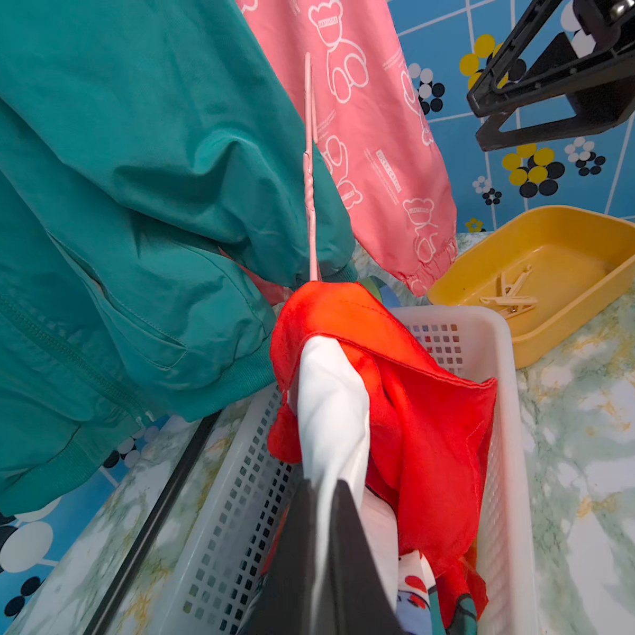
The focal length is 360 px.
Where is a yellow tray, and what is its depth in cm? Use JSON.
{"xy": [582, 250], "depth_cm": 50.3}
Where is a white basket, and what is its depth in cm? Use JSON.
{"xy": [462, 334], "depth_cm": 38.1}
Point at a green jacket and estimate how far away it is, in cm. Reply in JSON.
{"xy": [95, 160], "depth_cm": 20.8}
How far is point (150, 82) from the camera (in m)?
0.215
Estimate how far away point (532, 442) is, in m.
0.364
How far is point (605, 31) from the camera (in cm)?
17.1
